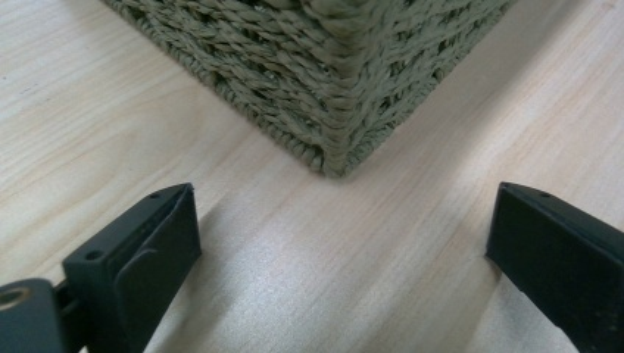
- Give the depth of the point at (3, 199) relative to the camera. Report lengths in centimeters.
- About 10.9 cm.
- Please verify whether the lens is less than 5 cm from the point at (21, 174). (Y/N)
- N.
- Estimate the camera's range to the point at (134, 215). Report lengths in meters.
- 0.068 m or so.
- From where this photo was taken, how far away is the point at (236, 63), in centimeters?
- The depth is 10.5 cm.
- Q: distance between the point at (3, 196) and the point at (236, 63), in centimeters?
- It comes to 9.3 cm.
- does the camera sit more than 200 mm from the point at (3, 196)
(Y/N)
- N.
